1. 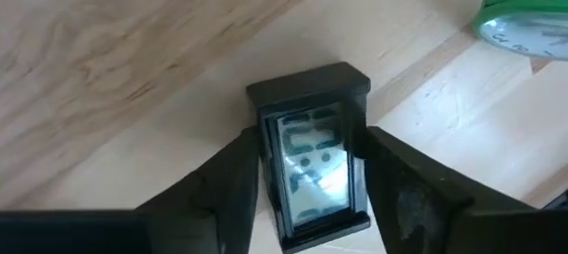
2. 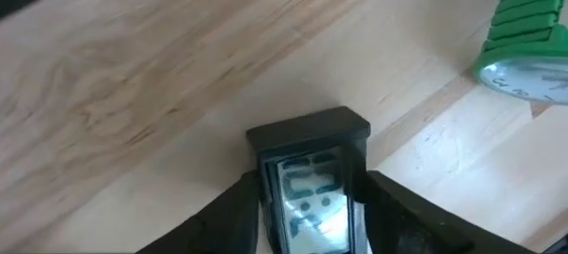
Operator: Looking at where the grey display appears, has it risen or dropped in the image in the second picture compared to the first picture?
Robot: dropped
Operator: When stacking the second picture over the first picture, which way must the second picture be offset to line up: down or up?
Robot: up
